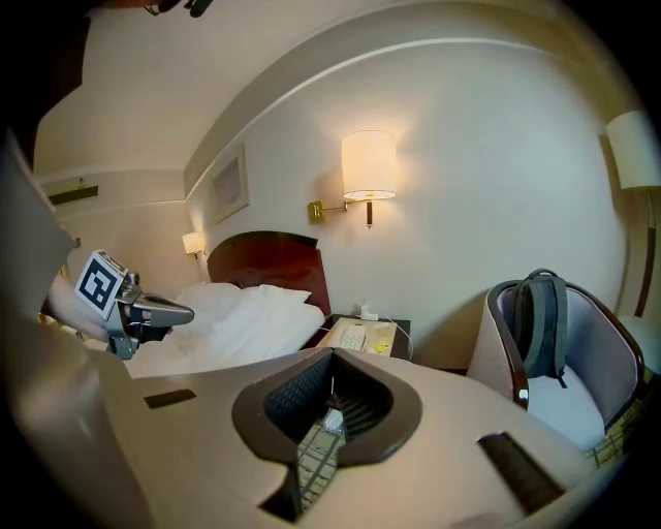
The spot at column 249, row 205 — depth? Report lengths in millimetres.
1252 millimetres.

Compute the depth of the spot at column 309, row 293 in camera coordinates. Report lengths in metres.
1.102 metres.

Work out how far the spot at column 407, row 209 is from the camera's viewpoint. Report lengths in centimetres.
71.0 centimetres.

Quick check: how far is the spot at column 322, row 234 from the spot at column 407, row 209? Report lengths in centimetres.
51.5 centimetres.

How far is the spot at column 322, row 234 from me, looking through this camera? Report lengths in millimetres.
975 millimetres.

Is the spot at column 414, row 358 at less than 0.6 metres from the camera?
No.

